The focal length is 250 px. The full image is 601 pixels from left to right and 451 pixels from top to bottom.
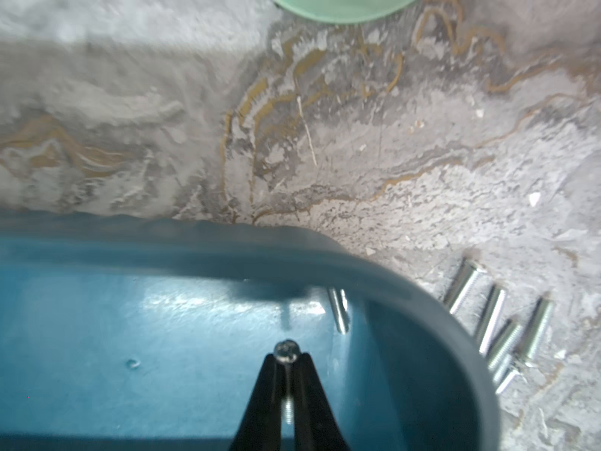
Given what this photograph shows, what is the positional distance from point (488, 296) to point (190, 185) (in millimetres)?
151

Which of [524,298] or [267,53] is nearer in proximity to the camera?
[267,53]

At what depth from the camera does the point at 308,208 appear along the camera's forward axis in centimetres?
11.2

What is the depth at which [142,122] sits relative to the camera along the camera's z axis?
3.89 inches

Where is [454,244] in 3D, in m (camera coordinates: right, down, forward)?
(0.072, 0.008, 0.122)

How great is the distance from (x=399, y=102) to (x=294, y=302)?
9.3 cm

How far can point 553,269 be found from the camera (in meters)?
0.13

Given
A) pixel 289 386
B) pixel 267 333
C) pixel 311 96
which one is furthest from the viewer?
pixel 267 333

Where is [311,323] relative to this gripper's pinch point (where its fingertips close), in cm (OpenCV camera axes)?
(0.9, -0.5, 2.7)

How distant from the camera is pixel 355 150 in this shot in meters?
0.11

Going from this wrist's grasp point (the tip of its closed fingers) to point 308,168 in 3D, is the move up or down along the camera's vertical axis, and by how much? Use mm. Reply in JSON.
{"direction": "up", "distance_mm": 72}

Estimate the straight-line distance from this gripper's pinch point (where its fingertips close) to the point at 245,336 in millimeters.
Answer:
36

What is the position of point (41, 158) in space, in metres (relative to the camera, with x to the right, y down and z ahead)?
(-0.107, -0.026, 0.099)

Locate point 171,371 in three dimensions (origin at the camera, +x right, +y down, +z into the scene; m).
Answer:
(-0.064, 0.068, 0.124)

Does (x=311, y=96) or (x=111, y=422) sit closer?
(x=311, y=96)

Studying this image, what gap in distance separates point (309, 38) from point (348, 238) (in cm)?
7.7

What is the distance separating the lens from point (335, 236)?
0.12 metres

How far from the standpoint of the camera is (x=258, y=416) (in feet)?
0.21

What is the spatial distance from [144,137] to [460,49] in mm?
131

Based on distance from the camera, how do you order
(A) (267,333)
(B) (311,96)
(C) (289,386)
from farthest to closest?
(A) (267,333), (B) (311,96), (C) (289,386)

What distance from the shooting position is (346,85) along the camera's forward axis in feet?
0.33

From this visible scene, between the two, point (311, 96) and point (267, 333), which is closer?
point (311, 96)

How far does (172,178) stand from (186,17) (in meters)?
0.06

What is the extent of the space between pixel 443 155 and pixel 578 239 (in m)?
0.08

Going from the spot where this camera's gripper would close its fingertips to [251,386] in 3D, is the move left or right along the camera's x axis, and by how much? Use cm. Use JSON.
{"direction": "left", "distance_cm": 2.2}

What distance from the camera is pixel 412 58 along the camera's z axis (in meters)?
0.10

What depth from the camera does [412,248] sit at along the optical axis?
0.396 feet
